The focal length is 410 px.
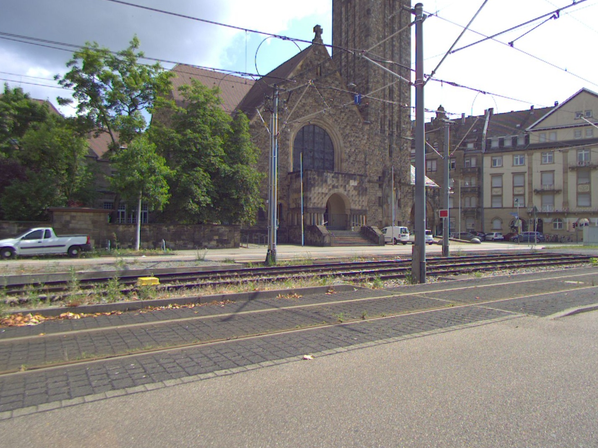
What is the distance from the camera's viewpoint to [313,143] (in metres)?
43.9

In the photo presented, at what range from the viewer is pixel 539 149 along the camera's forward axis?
7086 cm

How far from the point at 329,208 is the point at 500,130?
49.2 m

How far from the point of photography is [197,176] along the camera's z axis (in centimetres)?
2854

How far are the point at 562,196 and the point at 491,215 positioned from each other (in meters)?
11.1

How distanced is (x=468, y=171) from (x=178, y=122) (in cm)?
6130

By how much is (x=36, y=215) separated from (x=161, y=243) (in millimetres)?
7764

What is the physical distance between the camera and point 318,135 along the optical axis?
4438cm

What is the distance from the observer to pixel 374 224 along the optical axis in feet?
157

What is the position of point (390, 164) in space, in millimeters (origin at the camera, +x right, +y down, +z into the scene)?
(10992, -6906, 49266)

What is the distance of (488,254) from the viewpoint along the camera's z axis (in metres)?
21.2

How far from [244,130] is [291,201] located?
388 inches

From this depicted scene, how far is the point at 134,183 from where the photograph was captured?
80.8 ft

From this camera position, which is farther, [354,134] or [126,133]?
[354,134]

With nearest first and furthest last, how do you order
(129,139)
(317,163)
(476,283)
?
(476,283) < (129,139) < (317,163)

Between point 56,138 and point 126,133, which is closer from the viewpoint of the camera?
point 126,133

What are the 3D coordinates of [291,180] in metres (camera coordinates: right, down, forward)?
(-0.72, -4.09, 40.36)

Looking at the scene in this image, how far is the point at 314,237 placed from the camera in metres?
36.9

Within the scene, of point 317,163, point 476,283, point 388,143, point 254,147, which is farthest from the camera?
point 388,143

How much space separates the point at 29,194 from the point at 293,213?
71.9 feet

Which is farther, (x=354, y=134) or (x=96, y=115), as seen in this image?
(x=354, y=134)

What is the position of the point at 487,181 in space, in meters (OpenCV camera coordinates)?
(34.27, -7.41, 75.21)

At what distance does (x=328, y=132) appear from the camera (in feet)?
147
